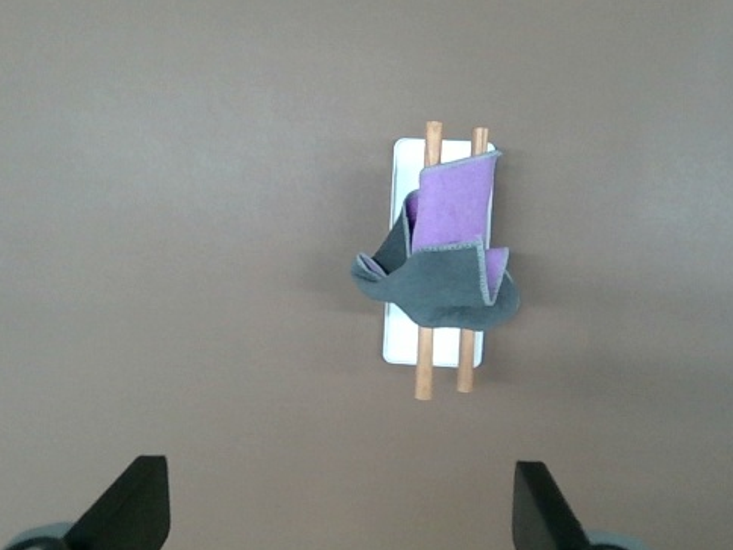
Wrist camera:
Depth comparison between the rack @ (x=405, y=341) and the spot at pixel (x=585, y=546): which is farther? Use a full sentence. Between the spot at pixel (x=585, y=546) and the rack @ (x=405, y=341), the one that lies farther from the camera is the rack @ (x=405, y=341).
